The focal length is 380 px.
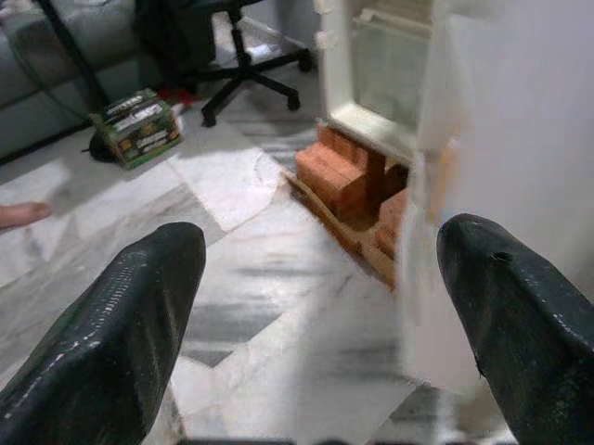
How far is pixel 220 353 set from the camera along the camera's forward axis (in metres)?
0.814

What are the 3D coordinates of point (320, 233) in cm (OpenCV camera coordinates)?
(5.6, 3.2, 98.2)

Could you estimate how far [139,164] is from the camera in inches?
50.61

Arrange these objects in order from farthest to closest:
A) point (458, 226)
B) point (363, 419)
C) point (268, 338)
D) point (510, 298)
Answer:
point (268, 338) → point (363, 419) → point (458, 226) → point (510, 298)

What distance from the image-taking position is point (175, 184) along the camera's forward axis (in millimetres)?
1194

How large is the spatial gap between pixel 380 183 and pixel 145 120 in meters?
0.784

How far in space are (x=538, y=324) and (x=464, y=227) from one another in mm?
32

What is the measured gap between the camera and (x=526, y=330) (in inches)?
2.55

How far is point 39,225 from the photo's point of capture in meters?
1.157

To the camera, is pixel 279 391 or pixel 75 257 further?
pixel 75 257

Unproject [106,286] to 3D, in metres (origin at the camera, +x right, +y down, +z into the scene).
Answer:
(-0.033, 0.012, 0.065)

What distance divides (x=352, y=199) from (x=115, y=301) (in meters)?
0.918

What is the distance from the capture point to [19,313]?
37.26 inches

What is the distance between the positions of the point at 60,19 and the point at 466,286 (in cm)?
141.6

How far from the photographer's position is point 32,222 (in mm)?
1171

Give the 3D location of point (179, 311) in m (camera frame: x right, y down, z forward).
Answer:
(-0.026, 0.020, 0.082)

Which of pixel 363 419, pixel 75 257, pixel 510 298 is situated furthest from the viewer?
pixel 75 257

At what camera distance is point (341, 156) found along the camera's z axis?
3.213 ft

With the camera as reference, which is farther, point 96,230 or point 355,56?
point 96,230

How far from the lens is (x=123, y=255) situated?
0.245 ft

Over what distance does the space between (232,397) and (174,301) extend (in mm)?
762

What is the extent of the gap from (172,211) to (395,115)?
68.7cm

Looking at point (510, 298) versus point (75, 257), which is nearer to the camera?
point (510, 298)
